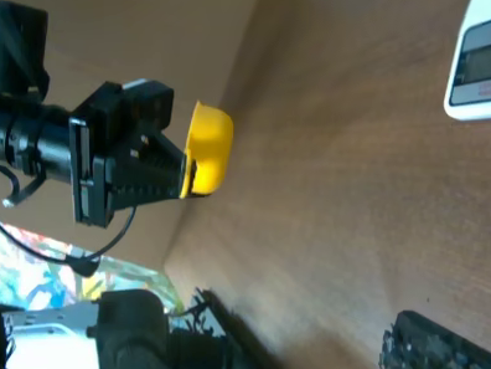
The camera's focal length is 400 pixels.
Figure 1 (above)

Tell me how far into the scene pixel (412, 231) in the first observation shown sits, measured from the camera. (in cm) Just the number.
30.8

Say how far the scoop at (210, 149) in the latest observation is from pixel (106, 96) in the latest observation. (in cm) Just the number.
9.0

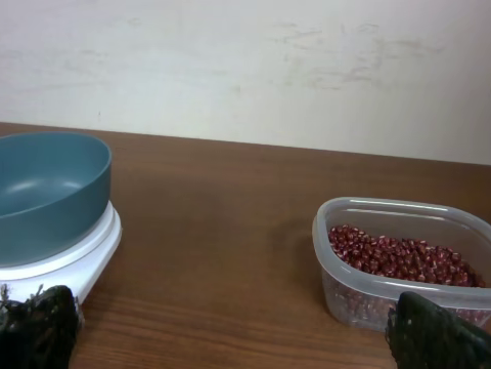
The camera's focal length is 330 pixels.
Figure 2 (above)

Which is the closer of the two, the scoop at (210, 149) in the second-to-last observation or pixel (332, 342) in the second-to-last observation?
scoop at (210, 149) in the second-to-last observation

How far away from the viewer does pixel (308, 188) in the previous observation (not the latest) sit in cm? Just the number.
46.2

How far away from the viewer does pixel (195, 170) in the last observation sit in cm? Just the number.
52.2

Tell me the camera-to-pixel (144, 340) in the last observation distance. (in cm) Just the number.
26.8

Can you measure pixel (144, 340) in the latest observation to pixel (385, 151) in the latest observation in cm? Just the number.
51.5

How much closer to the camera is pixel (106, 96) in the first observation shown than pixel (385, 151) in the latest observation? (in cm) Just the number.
32.4

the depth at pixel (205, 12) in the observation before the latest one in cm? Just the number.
96.0

